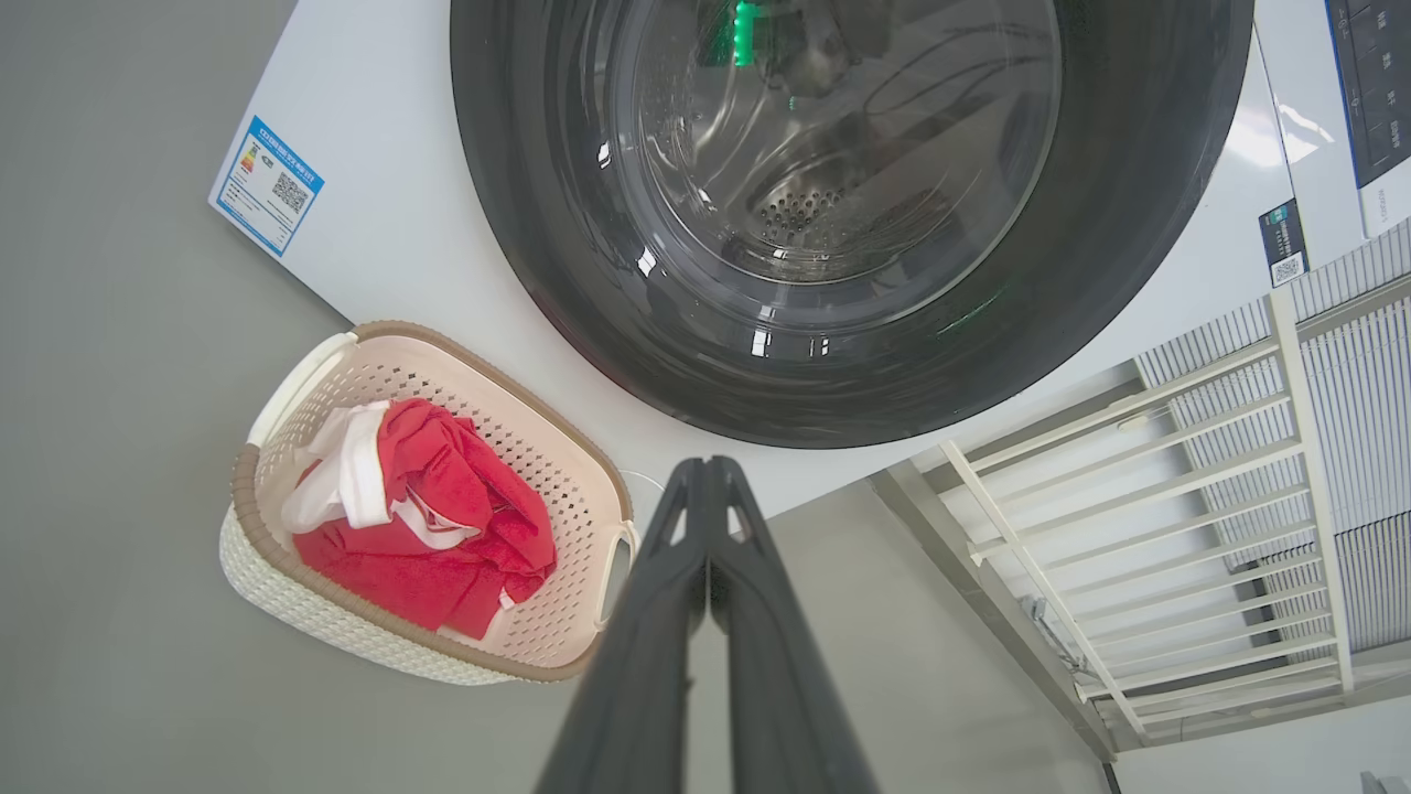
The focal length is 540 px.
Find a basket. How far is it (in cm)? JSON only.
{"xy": [546, 626], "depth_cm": 52.5}
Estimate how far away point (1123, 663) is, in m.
1.86
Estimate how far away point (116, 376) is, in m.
0.37
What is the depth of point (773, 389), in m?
0.49
